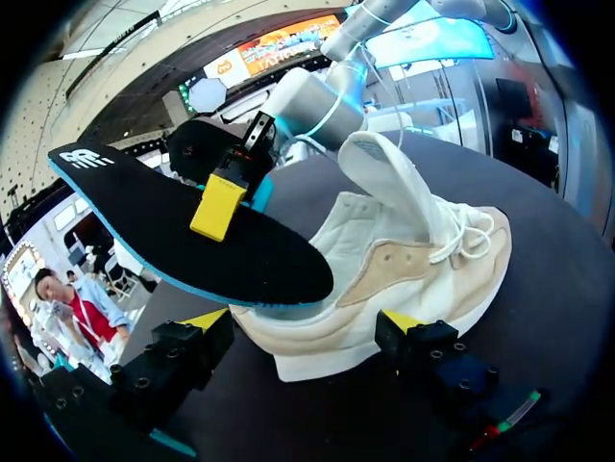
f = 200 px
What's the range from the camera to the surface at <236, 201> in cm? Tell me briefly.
About 12.2 centimetres from the camera.
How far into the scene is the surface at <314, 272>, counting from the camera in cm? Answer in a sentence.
I'd estimate 13.5 centimetres.
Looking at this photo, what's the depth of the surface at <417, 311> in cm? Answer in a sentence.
I'd estimate 11.8 centimetres.
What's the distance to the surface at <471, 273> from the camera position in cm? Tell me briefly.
About 11.5 centimetres from the camera.
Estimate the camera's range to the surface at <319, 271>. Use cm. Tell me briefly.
Somewhere near 13.9 centimetres.
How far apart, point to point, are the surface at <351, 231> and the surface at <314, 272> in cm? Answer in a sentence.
It comes to 5.6 centimetres.
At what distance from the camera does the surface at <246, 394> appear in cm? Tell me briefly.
15.9 centimetres.
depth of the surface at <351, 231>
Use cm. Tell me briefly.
Around 17.1 centimetres.
